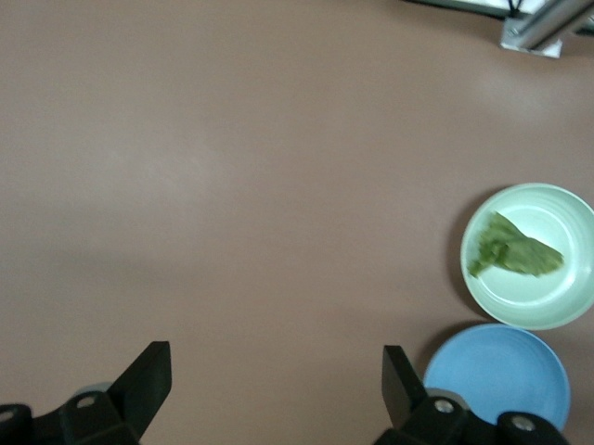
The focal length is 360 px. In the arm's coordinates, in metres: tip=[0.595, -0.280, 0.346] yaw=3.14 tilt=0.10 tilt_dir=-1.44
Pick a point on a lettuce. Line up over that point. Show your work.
Lettuce: pixel (515, 252)
Where the gripper would land: (296, 272)
Gap right in the image ≈ 0.293 m
Gap up in the image ≈ 0.023 m
Image right, in the arm's axes = (cos(yaw), sin(yaw)) = (cos(3.14), sin(3.14)) = (-1.000, 0.002)
Image up, in the arm's axes = (-sin(yaw), cos(yaw)) = (-0.002, -1.000)
Move = gap right × image right + gap up × image up = 0.293 × (-1.000, 0.002) + 0.023 × (-0.002, -1.000) = (-0.293, -0.022) m
New position = tip + move = (0.595, -0.280) + (-0.293, -0.022) = (0.302, -0.302) m
Length of the move = √((-0.293)² + (-0.022)²) = 0.294 m
Lined up already (within 0.02 m)? 0.294 ≥ 0.02, so no
